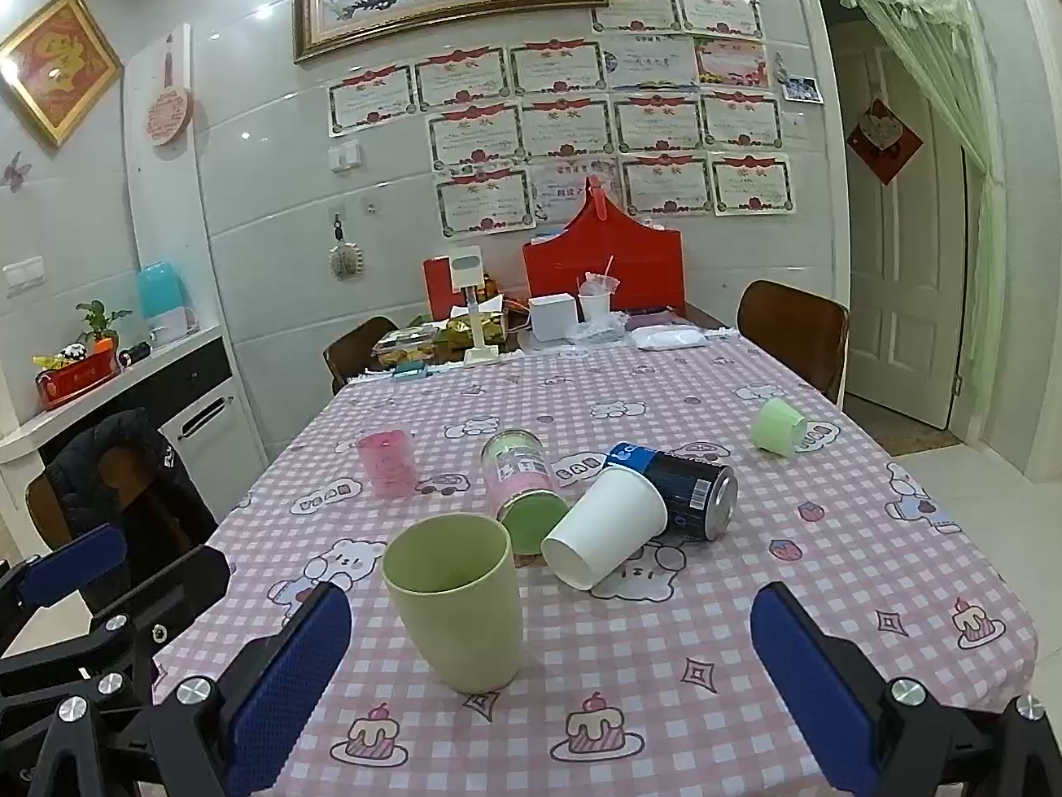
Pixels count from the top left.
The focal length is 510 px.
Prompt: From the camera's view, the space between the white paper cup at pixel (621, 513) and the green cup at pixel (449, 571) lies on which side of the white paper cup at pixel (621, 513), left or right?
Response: left

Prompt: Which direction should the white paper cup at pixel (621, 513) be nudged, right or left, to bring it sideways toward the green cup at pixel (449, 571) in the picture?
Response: left

